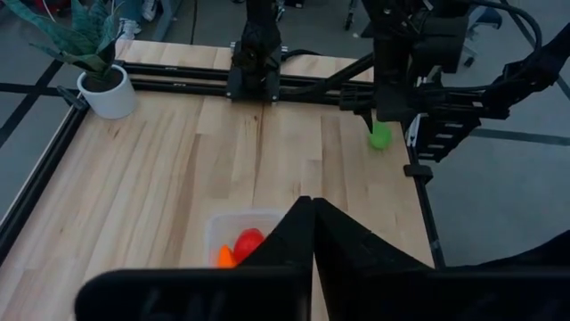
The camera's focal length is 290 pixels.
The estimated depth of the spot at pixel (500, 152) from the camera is 1.75m.
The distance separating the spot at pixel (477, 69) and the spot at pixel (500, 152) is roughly 0.78m.
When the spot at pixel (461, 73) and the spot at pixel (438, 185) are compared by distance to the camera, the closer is the spot at pixel (438, 185).
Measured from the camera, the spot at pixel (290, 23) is 2.43m away.
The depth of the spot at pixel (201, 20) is 2.32m.
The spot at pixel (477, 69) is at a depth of 2.16m.
